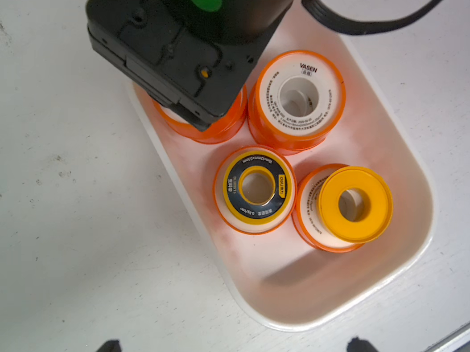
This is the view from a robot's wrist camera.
To place the yellow spool at (355, 199) at the orange spool at (298, 92), would a person move it down or up in the picture?
up
Is the measured width of the yellow spool at (355, 199) above 11 centimeters? Answer yes or no.
no
Tell me: right or left, which way does the yellow spool at (355, 199) have to move to be centred across the width of the photo?
left
